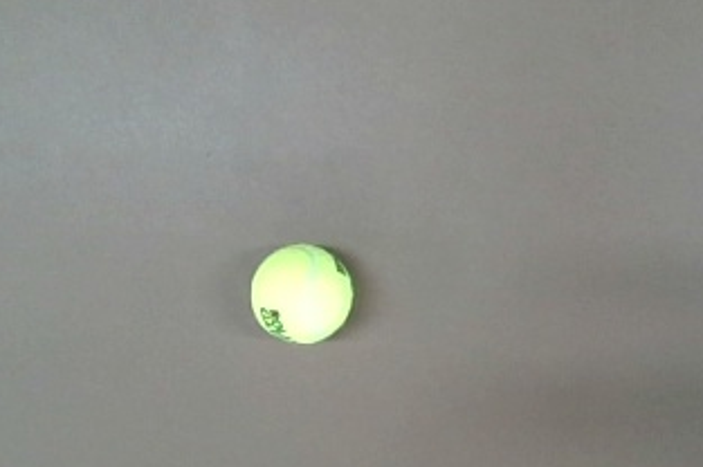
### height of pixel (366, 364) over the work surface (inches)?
Approx. 0.0 inches.

